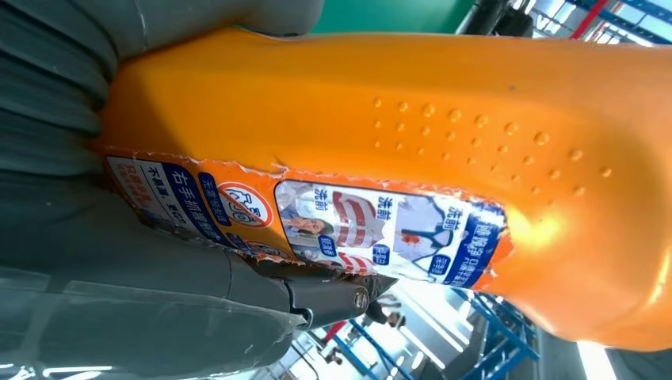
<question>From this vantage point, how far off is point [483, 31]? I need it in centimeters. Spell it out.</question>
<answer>seventy-six centimetres</answer>
